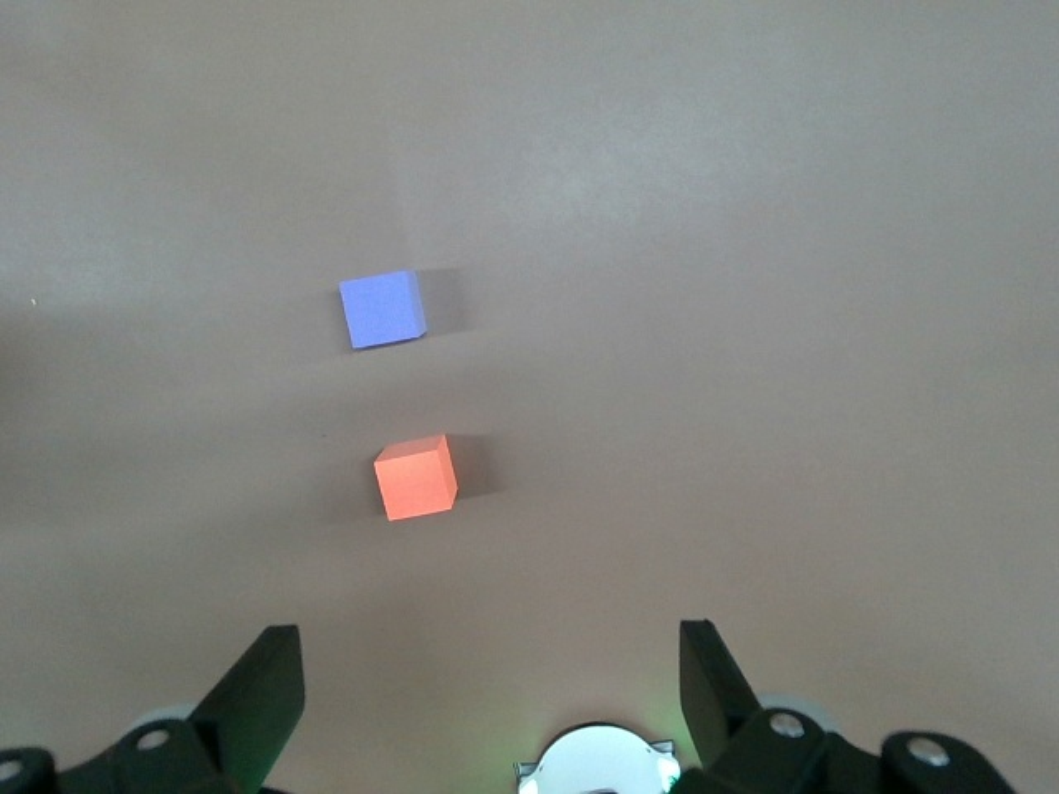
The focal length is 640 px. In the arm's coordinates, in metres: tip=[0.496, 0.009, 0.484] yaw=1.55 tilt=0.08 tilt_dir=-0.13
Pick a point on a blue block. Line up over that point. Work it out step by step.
Blue block: at (384, 305)
Going straight down, the gripper lands at: (522, 362)
Offset right in the picture ≈ -0.119 m
Offset up in the picture ≈ 0.062 m
Picture right, in the arm's axes = (cos(yaw), sin(yaw)) = (cos(1.55), sin(1.55)) = (0.021, 1.000)
Picture up, in the arm's axes = (-sin(yaw), cos(yaw)) = (-1.000, 0.021)
Move = offset right · picture right + offset up · picture up = -0.119 · (0.021, 1.000) + 0.062 · (-1.000, 0.021) = (-0.064, -0.118) m
Target = tip + move = (0.496, 0.009) + (-0.064, -0.118) = (0.432, -0.109) m
Length of the move = √((-0.064)² + (-0.118)²) = 0.134 m
Lined up before moving (within 0.02 m)? 0.134 ≥ 0.02, so no
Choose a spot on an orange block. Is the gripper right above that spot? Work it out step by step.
Orange block: at (414, 470)
Going straight down, the gripper lands at: (522, 362)
Offset right in the picture ≈ -0.102 m
Offset up in the picture ≈ -0.093 m
Picture right, in the arm's axes = (cos(yaw), sin(yaw)) = (cos(1.55), sin(1.55)) = (0.021, 1.000)
Picture up, in the arm's axes = (-sin(yaw), cos(yaw)) = (-1.000, 0.021)
Move = offset right · picture right + offset up · picture up = -0.102 · (0.021, 1.000) + (-0.093) · (-1.000, 0.021) = (0.091, -0.104) m
Target = tip + move = (0.496, 0.009) + (0.091, -0.104) = (0.587, -0.095) m
Length of the move = √(0.091² + (-0.104)²) = 0.138 m
Lined up (within 0.02 m)? 0.138 ≥ 0.02, so no
